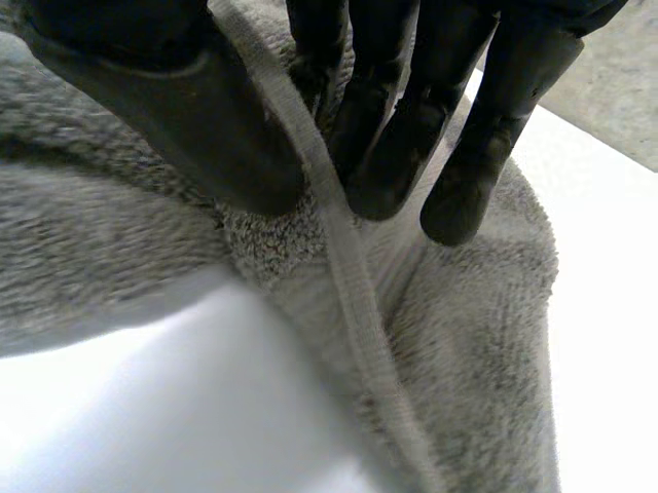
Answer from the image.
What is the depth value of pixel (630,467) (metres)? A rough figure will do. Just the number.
0.26

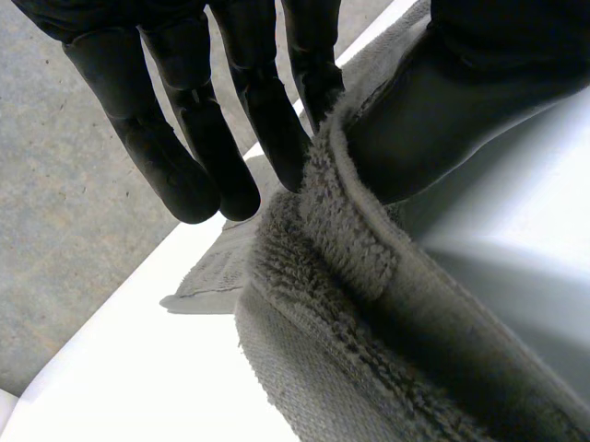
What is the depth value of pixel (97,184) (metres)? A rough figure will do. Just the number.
0.60

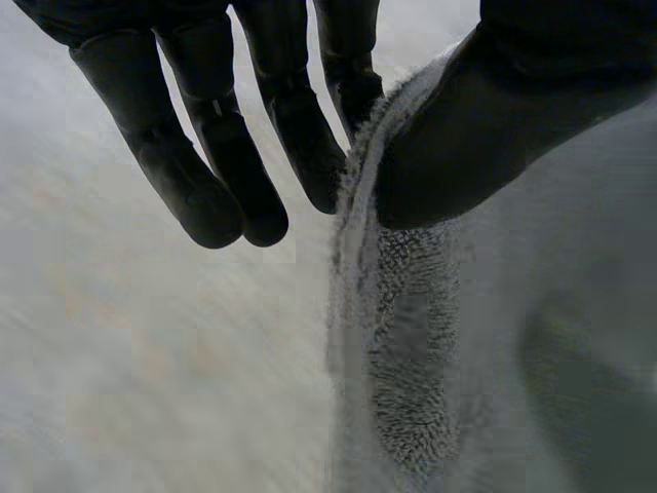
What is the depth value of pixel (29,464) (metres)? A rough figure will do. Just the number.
0.46

